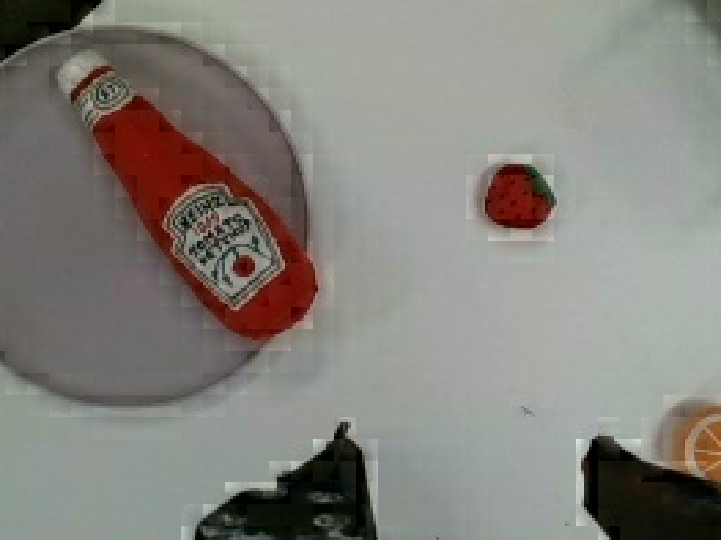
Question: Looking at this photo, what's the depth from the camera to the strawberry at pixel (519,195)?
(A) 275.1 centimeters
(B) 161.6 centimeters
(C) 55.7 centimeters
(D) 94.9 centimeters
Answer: (C)

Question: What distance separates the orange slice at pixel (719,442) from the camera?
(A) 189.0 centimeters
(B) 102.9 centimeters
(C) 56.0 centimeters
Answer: (C)

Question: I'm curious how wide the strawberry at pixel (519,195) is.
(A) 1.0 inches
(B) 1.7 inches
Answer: (B)

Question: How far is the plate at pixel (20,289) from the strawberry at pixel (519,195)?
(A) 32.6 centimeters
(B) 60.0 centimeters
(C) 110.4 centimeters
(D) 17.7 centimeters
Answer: (A)

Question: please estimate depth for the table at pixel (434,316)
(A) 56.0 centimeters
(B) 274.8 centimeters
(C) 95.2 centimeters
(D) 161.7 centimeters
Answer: (A)

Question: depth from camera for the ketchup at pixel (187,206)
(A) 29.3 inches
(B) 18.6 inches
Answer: (B)

